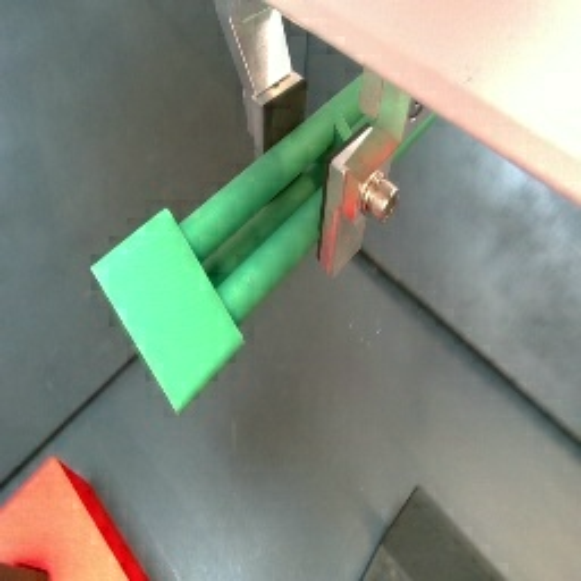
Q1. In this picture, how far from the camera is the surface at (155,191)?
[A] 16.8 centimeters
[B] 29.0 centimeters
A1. [B]

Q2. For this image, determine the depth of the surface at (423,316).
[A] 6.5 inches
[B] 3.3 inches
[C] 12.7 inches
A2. [C]

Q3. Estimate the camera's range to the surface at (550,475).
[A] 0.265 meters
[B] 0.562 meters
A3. [A]

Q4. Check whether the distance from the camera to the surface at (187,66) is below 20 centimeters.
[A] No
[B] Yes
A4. [A]

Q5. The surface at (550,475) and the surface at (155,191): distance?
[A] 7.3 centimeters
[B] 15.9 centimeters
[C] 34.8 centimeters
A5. [C]

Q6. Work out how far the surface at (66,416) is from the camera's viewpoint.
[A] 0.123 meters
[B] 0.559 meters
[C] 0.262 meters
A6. [C]

